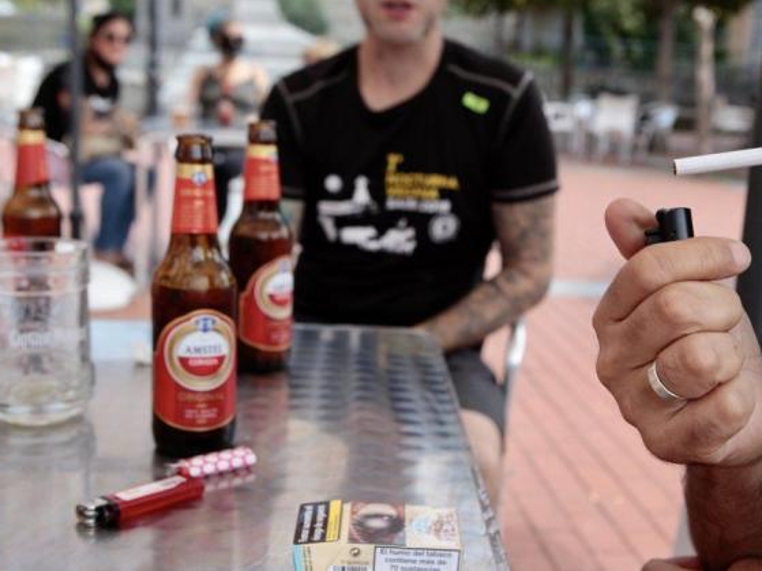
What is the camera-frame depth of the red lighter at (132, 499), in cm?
123.9
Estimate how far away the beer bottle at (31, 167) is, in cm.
193.6
